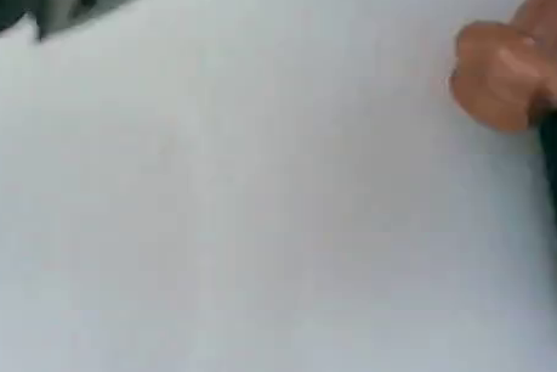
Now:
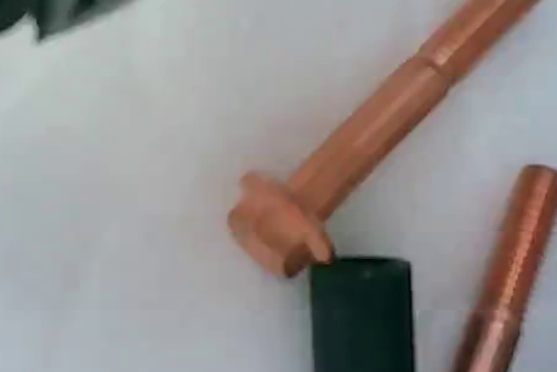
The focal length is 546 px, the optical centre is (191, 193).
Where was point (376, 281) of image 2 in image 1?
moved
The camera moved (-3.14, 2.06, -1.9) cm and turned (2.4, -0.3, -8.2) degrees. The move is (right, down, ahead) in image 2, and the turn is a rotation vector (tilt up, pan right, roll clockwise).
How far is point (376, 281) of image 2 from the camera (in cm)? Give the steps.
Match in image 1: it moved, so can't triangulate
Depth by eye ≈ 17.9 cm
